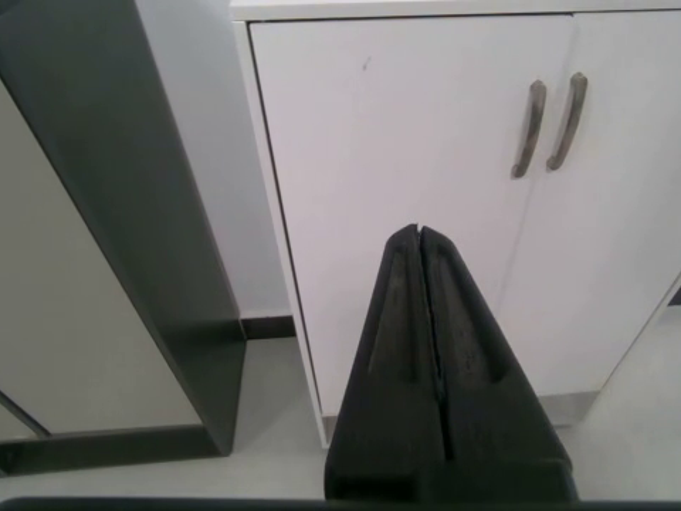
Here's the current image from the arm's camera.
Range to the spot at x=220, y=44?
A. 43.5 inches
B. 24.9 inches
B. 24.9 inches
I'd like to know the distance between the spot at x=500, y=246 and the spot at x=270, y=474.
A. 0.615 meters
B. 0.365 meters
A. 0.615 meters
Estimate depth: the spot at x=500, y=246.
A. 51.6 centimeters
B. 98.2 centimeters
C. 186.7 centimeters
A. 51.6 centimeters
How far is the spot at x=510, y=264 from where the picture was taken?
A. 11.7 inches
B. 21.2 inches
B. 21.2 inches
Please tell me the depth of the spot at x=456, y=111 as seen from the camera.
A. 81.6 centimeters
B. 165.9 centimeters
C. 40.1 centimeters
C. 40.1 centimeters
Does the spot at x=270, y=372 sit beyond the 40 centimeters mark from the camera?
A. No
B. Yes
B. Yes
